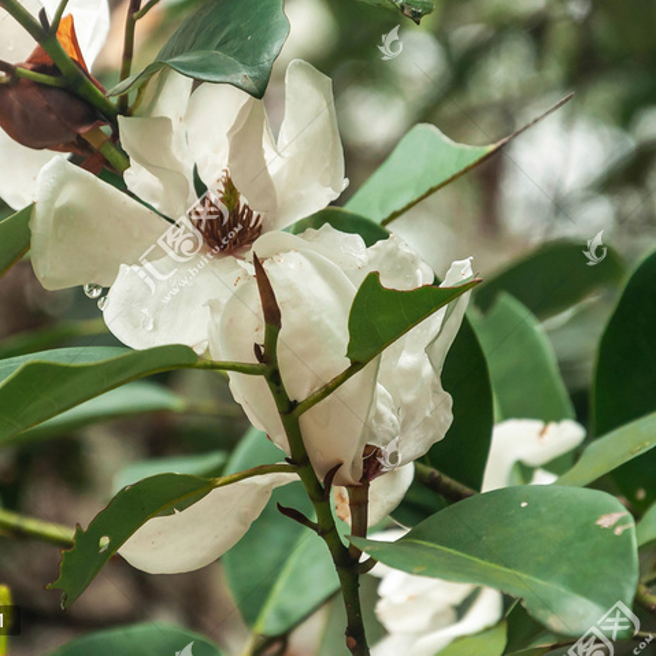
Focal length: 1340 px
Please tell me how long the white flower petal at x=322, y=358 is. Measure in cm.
Best guess, 4.7 cm.

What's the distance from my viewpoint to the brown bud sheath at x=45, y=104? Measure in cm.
28.4 cm from the camera.

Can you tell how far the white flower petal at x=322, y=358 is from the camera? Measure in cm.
26.2 cm, roughly.

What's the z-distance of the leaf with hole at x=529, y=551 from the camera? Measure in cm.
That's 25.7 cm.

